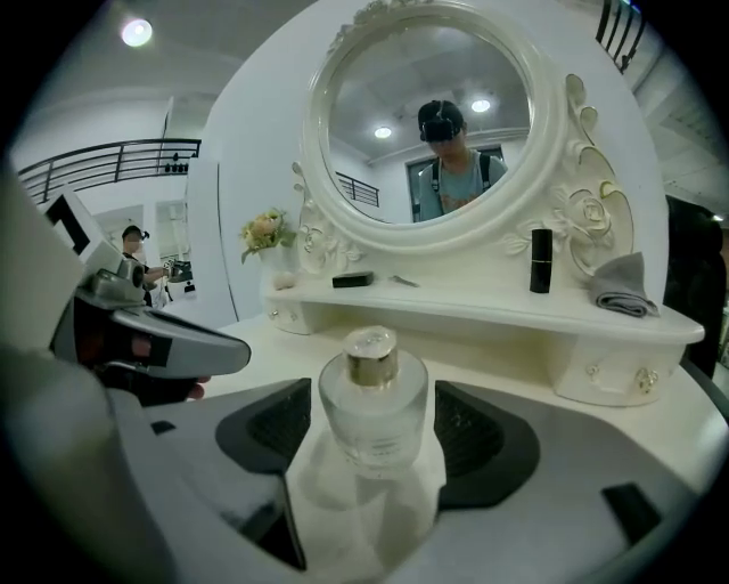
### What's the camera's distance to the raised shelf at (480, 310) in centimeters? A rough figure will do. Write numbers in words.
Fourteen centimetres.

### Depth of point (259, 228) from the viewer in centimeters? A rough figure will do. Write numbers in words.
Forty-two centimetres.

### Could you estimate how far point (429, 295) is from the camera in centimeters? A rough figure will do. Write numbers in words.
Twenty centimetres.

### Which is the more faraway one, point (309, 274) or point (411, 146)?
Point (411, 146).

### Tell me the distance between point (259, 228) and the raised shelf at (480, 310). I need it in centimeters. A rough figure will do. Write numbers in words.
Fifty-three centimetres.

